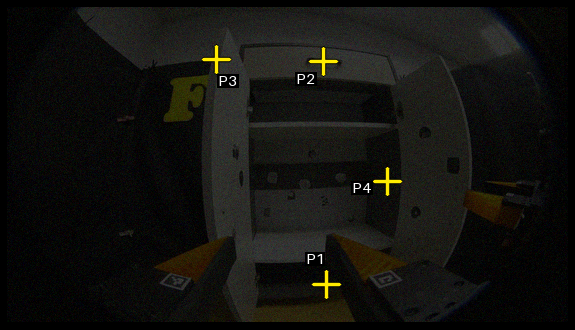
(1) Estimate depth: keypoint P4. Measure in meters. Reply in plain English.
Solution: Estimated at 0.598 meters.
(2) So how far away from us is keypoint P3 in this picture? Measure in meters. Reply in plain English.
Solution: That's 0.231 meters.
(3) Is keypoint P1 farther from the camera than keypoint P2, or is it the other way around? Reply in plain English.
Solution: My answer is keypoint P1.
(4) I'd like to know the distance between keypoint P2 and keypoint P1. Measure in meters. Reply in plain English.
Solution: Close to 1.008 meters.
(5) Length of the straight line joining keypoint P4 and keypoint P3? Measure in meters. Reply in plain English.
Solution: Roughly 0.656 meters.
